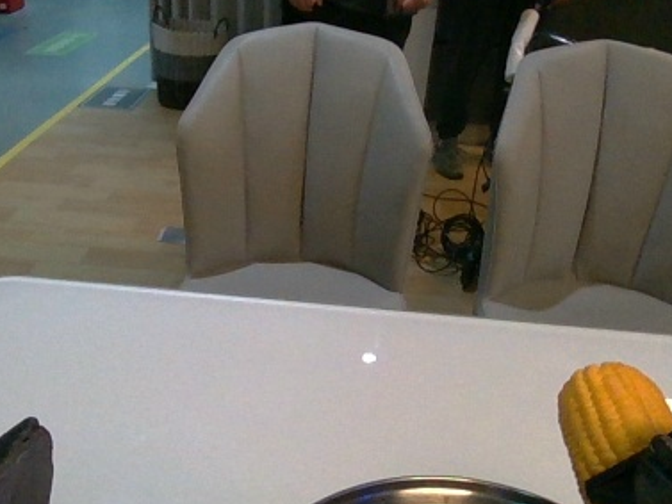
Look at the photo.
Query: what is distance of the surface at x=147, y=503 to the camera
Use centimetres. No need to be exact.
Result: 54 cm
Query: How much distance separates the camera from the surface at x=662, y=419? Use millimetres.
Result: 297 mm
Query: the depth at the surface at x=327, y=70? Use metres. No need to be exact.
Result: 1.38 m
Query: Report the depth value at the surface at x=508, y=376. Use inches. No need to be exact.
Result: 28 in
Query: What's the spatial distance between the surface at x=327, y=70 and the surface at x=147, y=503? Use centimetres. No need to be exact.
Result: 101 cm
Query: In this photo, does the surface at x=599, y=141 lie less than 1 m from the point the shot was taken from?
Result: Nope
